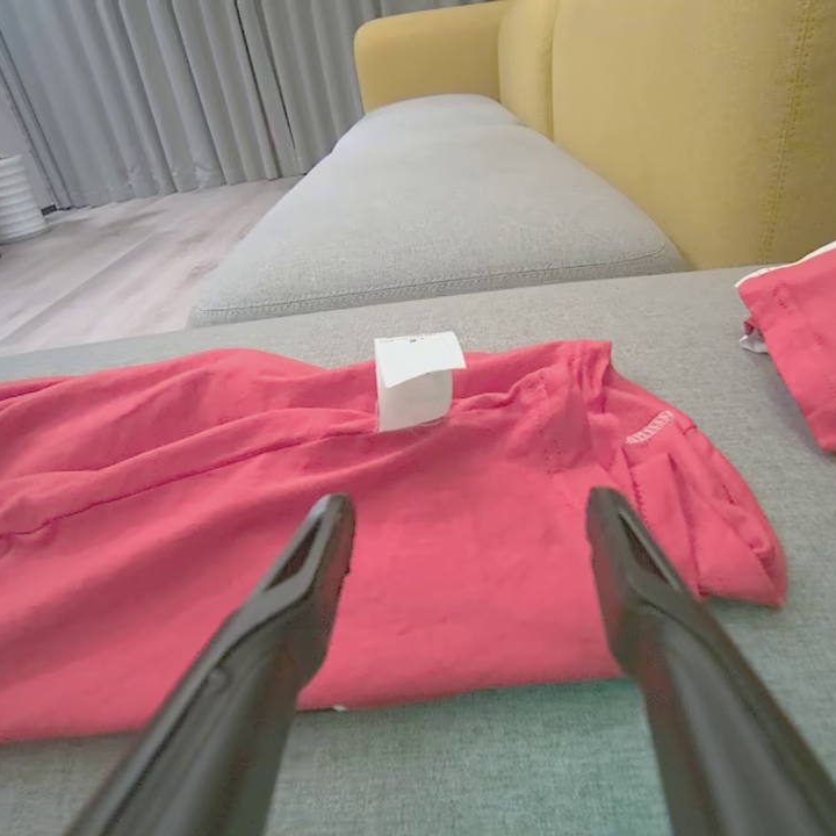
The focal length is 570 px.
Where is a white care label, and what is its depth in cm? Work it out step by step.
Position in the image: (417, 358)
Endpoints: (418, 336), (423, 423)
Apparent span = √((423 − 418)² + (423 − 336)²) = 87 px
Real span ≈ 2.8 cm
Distance from the camera = focal length × real span ÷ apparent span = 570 × 2.8 ÷ 87 = 18.3 cm
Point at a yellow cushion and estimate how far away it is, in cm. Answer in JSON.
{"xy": [531, 38], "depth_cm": 148.1}
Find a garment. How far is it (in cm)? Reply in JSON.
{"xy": [71, 506], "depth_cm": 18.6}
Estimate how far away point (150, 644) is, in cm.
16.5
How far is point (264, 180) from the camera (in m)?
3.37
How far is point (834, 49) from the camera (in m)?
0.44
